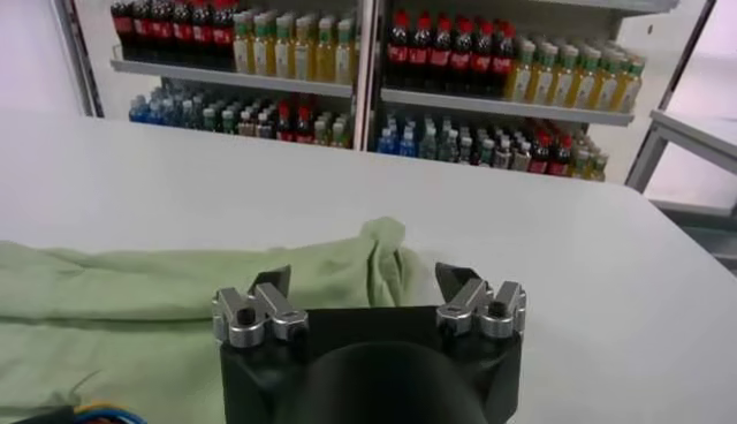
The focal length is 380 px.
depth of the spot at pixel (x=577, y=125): 1588 mm.
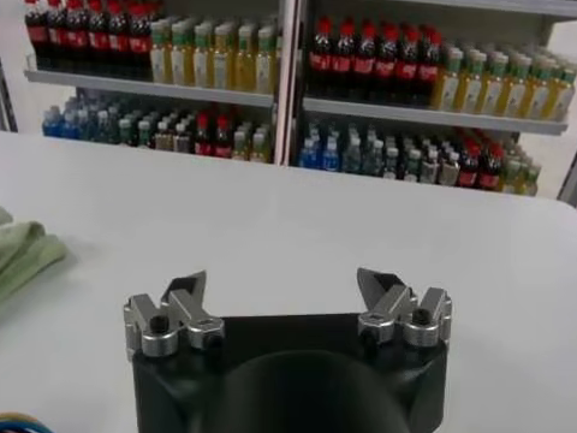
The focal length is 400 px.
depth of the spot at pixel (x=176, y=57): 1349 mm.
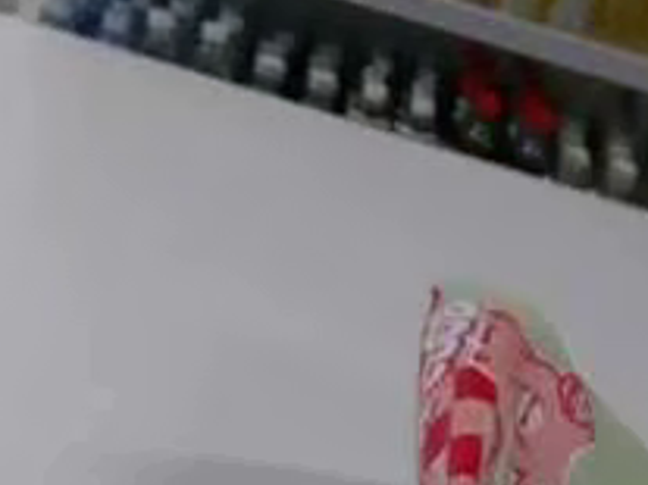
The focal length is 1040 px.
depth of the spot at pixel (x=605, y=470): 347 mm.
